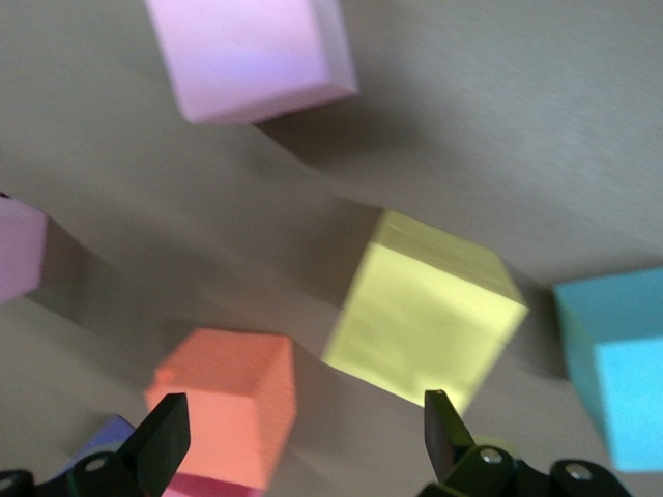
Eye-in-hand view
If the yellow cube located at (x=425, y=322) is to end up where the light blue cube located at (x=622, y=362) is now, must it go left or right in the camera view?
A) right
B) left
Answer:
A)
If the yellow cube located at (x=425, y=322) were turned to face the light blue cube located at (x=622, y=362), would it be facing to the left or right in the photo?
A) left
B) right
Answer:
B)
